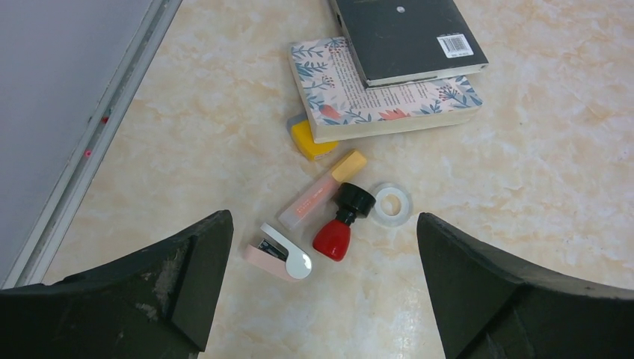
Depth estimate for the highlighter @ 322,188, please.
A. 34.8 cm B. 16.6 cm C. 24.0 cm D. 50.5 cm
A
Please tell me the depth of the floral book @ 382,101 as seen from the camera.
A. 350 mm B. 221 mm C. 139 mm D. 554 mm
A
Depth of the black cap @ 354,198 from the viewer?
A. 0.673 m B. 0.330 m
B
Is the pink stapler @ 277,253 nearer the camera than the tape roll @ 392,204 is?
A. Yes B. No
A
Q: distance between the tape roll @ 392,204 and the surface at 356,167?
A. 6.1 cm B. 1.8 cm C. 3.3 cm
A
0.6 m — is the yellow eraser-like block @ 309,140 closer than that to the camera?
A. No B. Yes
B
